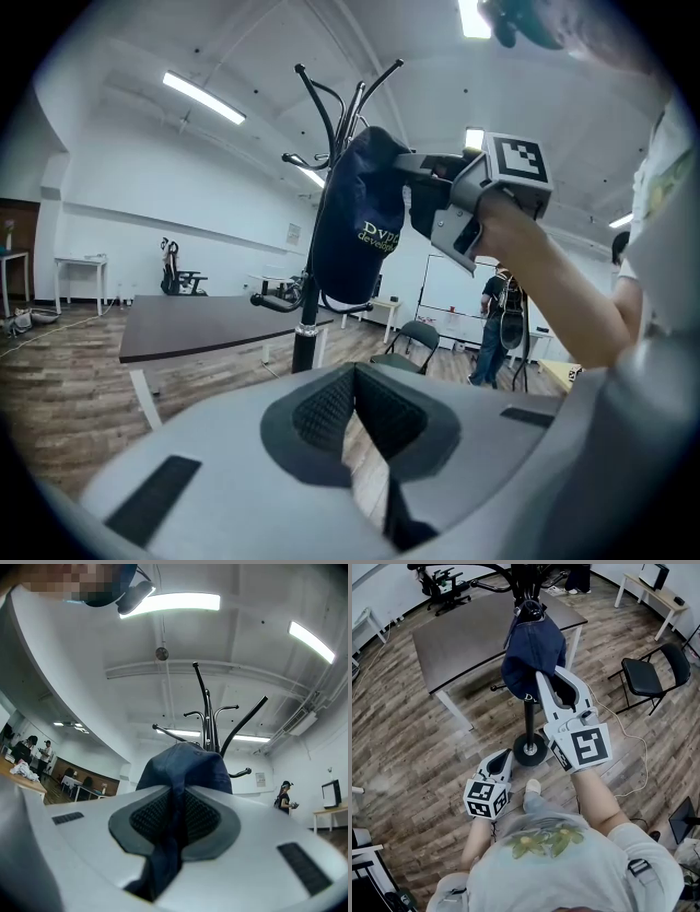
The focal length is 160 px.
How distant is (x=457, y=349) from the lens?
2.845 m

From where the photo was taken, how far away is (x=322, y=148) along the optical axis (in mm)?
2680

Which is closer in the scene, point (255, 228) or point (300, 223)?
point (255, 228)

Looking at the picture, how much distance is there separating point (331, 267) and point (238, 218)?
3863 millimetres

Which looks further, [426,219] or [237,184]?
[237,184]

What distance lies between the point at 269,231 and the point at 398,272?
3.257m

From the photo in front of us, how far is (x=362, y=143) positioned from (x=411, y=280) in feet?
11.977

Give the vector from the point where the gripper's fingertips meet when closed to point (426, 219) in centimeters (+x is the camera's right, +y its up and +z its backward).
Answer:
(9.9, 13.9, -10.2)

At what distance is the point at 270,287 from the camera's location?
365.2 centimetres

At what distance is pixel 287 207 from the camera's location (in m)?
3.982

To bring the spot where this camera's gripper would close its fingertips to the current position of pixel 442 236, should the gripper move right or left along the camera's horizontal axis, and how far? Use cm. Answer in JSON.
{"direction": "right", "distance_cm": 9.1}

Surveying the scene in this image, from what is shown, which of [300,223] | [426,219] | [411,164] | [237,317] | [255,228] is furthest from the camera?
[300,223]

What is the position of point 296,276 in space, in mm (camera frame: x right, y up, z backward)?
(-1618, 124, -4837)

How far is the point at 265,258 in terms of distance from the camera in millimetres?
3874

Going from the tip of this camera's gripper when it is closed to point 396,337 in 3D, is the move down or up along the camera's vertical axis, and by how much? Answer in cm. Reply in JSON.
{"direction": "down", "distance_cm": 55.5}

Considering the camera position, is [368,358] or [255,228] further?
[255,228]

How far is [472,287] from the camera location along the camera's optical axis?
94.98 inches

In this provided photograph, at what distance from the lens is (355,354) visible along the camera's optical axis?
7.509ft

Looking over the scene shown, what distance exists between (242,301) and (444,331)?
3402 mm

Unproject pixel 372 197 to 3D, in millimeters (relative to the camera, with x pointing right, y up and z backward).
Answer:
(29, 110, -203)

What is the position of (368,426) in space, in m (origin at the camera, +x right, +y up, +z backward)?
(0.012, -0.094, -0.084)

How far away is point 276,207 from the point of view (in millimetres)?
3680

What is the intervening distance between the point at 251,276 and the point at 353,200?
3691mm

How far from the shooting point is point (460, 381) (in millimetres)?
1801

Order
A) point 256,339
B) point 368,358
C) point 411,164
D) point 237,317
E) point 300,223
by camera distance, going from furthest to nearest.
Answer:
point 300,223, point 368,358, point 237,317, point 256,339, point 411,164

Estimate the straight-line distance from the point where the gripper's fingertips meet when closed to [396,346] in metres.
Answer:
2.976

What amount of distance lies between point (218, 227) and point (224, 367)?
2745 millimetres
